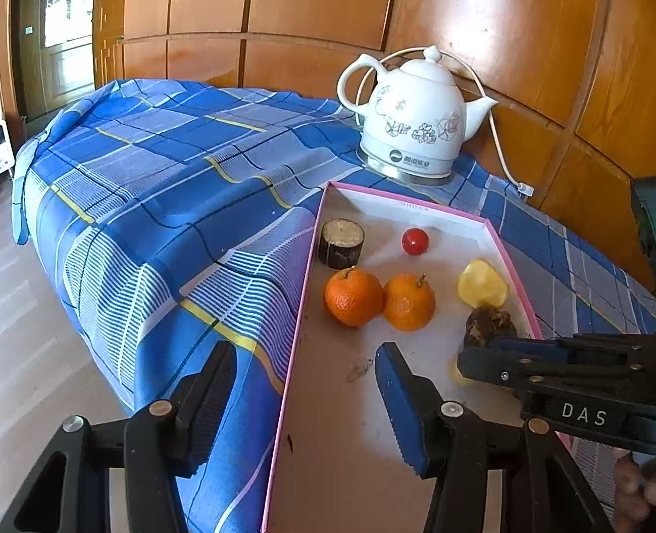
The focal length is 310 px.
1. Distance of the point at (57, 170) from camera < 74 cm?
Yes.
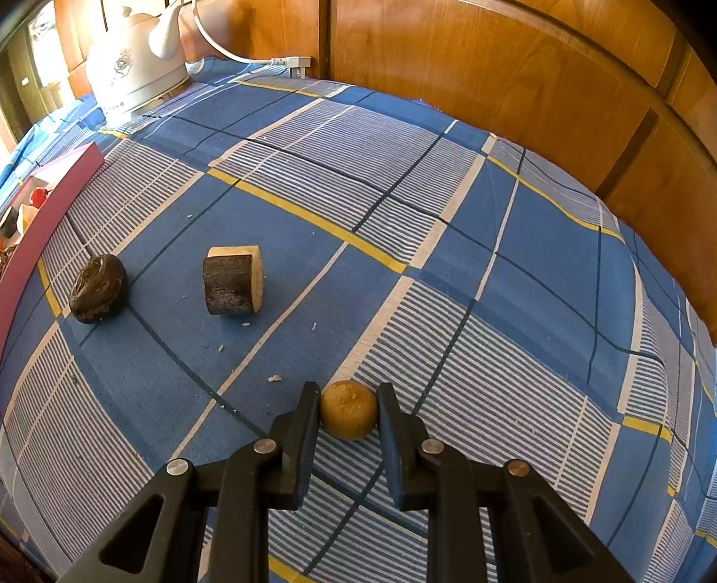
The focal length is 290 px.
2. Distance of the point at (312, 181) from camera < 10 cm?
No.
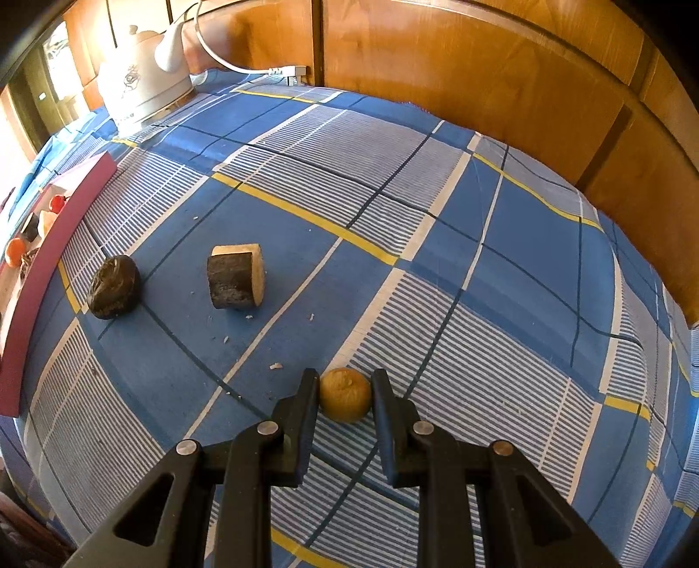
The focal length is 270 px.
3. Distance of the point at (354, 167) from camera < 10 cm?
No.
